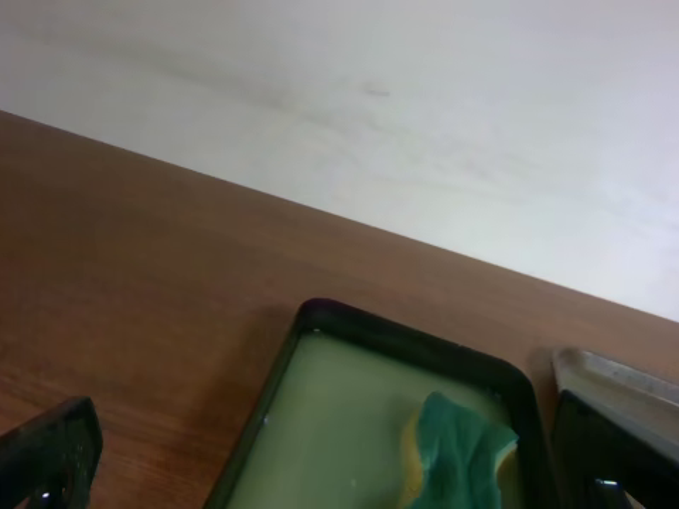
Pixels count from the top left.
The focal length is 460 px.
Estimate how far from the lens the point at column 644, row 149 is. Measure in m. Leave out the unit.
0.553
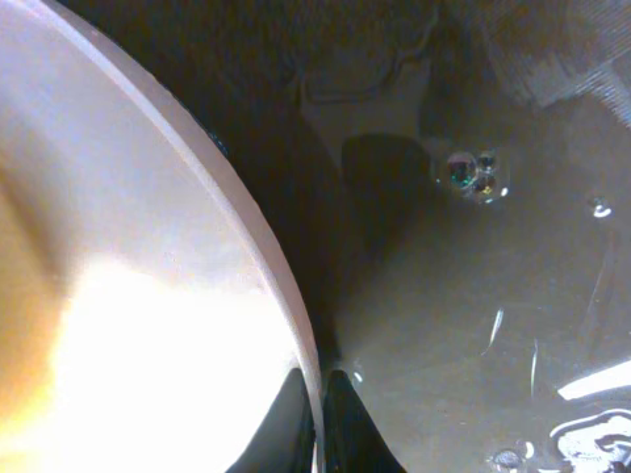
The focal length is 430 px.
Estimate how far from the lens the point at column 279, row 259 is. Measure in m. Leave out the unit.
0.091
